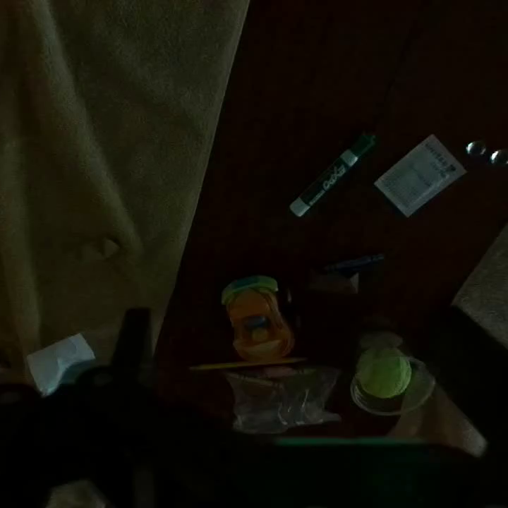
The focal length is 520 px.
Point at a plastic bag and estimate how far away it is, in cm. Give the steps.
Location: (281, 394)
Edge pixels: (234, 405), (331, 392)
Size in the image = sqrt((331 - 234)**2 + (405 - 392)**2) = 98 px
Real size ~ 13.9 cm
Depth = focal length * real size / size in the image = 520 * 13.9 / 98 = 73.8 cm
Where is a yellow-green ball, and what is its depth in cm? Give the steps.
Location: (384, 367)
Edge pixels: (356, 373), (411, 373)
Size in the image = 411 - 356 = 55 px
Real size ~ 6.2 cm
Depth = focal length * real size / size in the image = 520 * 6.2 / 55 = 58.6 cm
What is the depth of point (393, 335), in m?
0.64
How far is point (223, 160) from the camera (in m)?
0.60
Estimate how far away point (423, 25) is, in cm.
50.9
